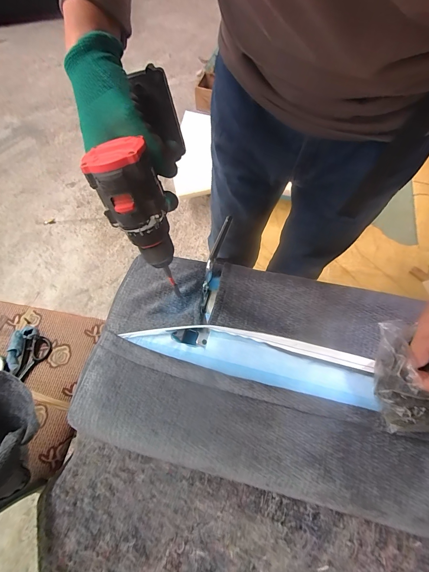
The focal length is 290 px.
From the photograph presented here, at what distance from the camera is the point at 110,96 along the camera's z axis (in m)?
0.265

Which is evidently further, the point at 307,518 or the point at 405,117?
the point at 307,518

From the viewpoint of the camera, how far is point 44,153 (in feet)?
4.937

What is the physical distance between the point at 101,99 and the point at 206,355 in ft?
1.076

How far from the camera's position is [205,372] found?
15.23 inches

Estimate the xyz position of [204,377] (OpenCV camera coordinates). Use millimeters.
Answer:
(-13, 124, 390)

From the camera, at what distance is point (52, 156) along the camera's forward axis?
1504mm

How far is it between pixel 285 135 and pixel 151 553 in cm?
65.1

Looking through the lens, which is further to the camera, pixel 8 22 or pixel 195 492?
pixel 8 22

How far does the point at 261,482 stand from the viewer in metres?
0.360

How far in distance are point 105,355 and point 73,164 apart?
1482mm

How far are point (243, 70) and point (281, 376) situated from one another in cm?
43.3

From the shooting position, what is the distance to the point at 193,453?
0.364 m

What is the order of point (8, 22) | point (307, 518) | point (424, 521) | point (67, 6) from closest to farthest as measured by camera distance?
point (67, 6) < point (424, 521) < point (307, 518) < point (8, 22)

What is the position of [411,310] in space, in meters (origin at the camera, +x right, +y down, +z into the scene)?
(0.295, 0.037, 0.427)

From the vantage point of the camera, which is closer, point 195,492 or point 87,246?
point 195,492

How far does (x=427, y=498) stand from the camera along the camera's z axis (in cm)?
33.2

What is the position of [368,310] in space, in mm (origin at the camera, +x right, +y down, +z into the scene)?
(234, 37, 434)

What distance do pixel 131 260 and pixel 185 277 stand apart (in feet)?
3.141

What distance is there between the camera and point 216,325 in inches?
16.48

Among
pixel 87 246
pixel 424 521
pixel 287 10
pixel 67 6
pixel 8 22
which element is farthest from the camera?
pixel 8 22

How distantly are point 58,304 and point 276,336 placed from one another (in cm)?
111.6

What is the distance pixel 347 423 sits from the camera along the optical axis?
369 millimetres
